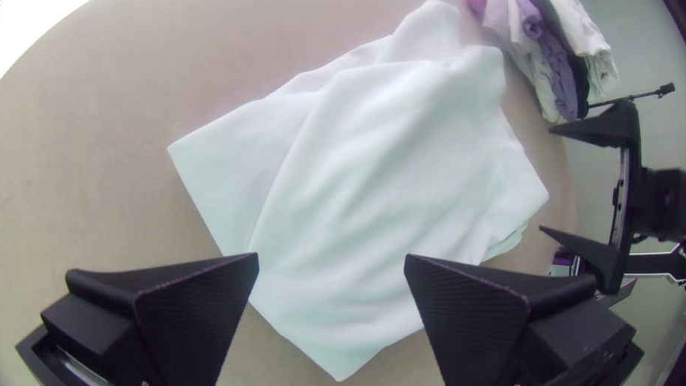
How far is it from point (478, 20) over to point (388, 136)? Measure in centimetres. No need to be exact. Leave out the unit.
=> 39
Is point (334, 35) at a shallower depth than point (309, 187)? Write 1 for yes and 0 for no.
=> 0
Point (334, 35) and point (277, 32): distance? Measure in centimetres. No need to be exact. Leave out the unit.
=> 5
Compute the norm of the vector from point (143, 280) to point (132, 175). Measure in centimetres. No need to be exact. Leave out the unit.
=> 12
Report the depth value at point (143, 280). Measure in centimetres. No need to be exact. Leave out the unit.
=> 5
Compare the depth of point (277, 32) and point (388, 136). Which is farther?
=> point (277, 32)
Camera distance of point (478, 20)? Measure in centimetres. No need to be exact. Leave out the unit.
=> 32
Let me know the depth of point (132, 175). Measure in centimetres. No need to be exact. Leave out the unit.
=> 12
